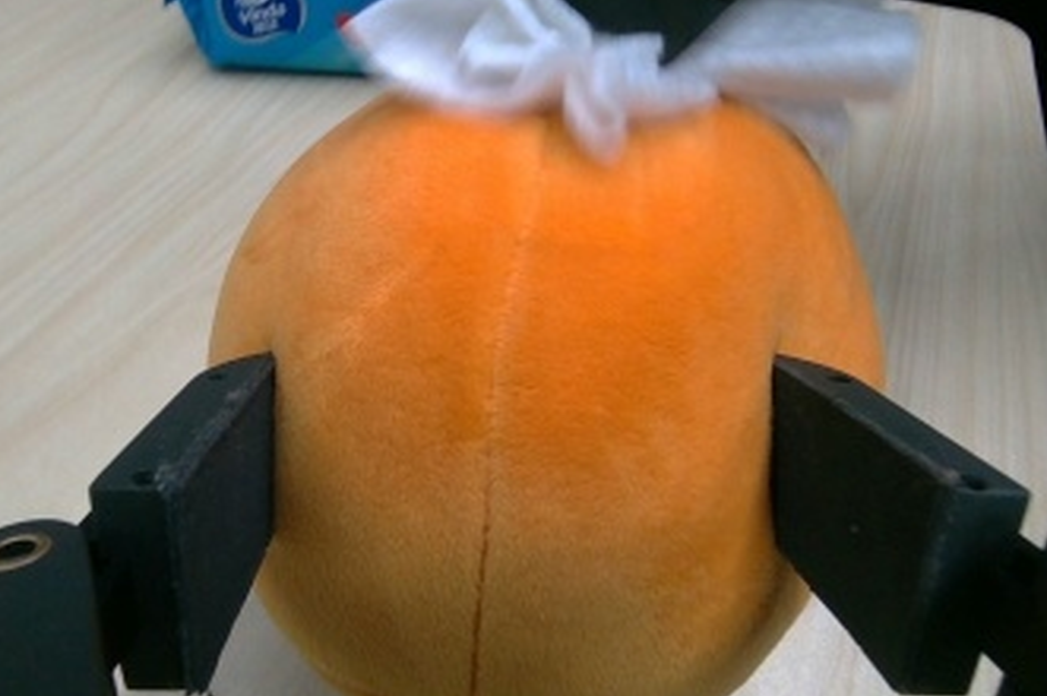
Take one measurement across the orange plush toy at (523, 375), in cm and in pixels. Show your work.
True span ≈ 7.5 cm
Edge pixels: (241, 249), (766, 485)
Apparent span = √((766 − 241)² + (485 − 249)²) = 576 px
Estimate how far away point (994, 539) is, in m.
0.063
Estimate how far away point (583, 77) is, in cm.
8.0
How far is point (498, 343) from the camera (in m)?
0.073
